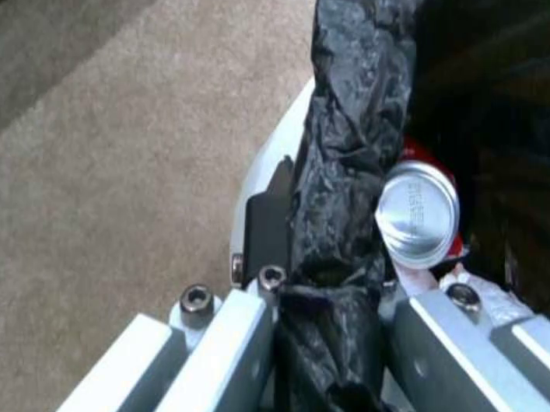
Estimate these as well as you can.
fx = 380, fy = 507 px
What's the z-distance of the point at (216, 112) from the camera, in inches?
21.7 inches.
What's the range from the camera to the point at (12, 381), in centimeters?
It's about 36.9 centimeters away.
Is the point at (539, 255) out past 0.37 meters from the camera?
no
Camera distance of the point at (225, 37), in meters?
0.601 meters, roughly.
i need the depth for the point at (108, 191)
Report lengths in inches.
Looks like 18.1 inches.
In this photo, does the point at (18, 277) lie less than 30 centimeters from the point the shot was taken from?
no
